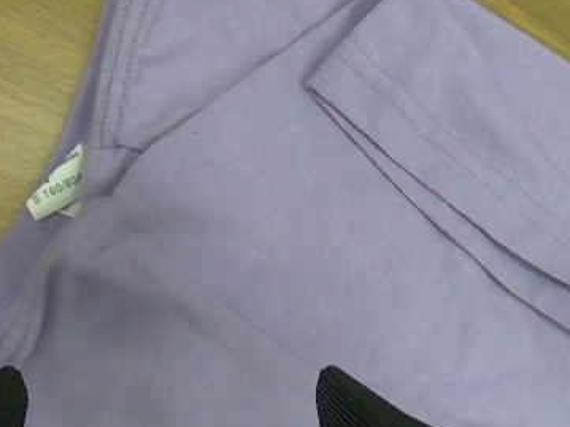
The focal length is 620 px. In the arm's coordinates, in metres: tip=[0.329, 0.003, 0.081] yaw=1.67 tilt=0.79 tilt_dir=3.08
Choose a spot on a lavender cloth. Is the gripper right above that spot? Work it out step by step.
Lavender cloth: pixel (345, 170)
Spot straight below the gripper: (145, 330)
Gap right in the image ≈ 0.072 m
Gap up in the image ≈ 0.054 m
Image right, in the arm's axes = (cos(yaw), sin(yaw)) = (cos(1.67), sin(1.67)) = (-0.099, 0.995)
Image up, in the arm's axes = (-sin(yaw), cos(yaw)) = (-0.995, -0.099)
Move = gap right * image right + gap up * image up = 0.072 * (-0.099, 0.995) + 0.054 * (-0.995, -0.099) = (-0.061, 0.066) m
New position = tip + move = (0.329, 0.003) + (-0.061, 0.066) = (0.268, 0.069) m
Distance to move = sqrt((-0.061)^2 + 0.066^2) = 0.090 m
Lined up (within 0.02 m)? 0.090 >= 0.02, so no
